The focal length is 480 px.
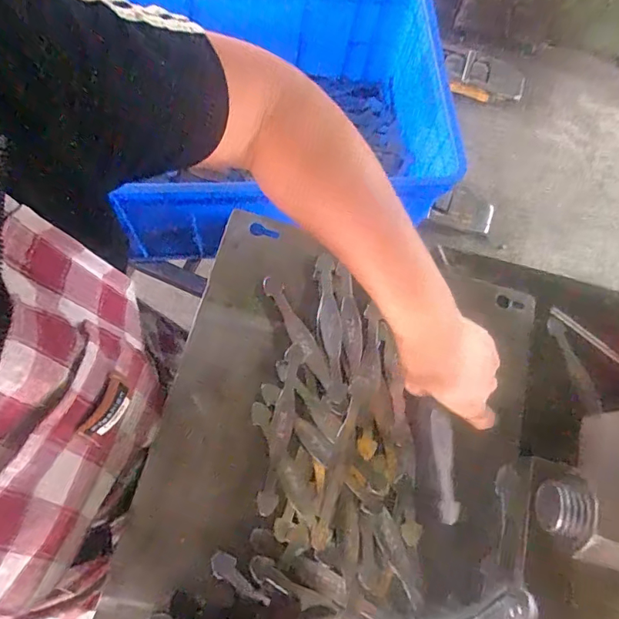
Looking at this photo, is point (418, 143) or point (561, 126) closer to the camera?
point (418, 143)

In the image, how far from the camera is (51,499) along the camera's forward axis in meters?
0.267

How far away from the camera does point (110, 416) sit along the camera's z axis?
28.8 cm

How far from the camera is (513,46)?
63.39 inches

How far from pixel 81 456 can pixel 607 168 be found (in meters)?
1.862

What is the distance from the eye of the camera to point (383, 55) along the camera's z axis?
747 mm

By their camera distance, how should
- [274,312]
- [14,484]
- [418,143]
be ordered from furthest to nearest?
[418,143]
[274,312]
[14,484]

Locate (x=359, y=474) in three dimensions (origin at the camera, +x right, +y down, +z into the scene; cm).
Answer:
(4.5, 14.8, 42.8)

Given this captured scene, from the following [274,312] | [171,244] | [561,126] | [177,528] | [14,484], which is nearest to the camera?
[14,484]

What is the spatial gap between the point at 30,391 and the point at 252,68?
24.4cm

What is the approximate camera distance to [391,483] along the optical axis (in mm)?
429

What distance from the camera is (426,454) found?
43.8 cm

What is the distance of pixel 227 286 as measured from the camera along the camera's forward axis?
457 mm

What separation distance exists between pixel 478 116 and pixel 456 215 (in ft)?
1.303

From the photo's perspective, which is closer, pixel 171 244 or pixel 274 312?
pixel 274 312

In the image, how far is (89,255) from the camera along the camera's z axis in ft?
0.940

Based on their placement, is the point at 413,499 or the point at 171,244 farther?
the point at 171,244

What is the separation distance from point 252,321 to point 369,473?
175 mm

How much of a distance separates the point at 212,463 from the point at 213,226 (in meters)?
0.332

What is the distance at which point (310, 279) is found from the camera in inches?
18.83

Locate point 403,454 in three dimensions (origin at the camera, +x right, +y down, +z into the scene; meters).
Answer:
(0.086, 0.133, 0.438)

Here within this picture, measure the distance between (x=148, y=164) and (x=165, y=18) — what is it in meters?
0.086

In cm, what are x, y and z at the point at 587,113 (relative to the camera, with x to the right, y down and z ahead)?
(96.6, -68.2, 166.1)
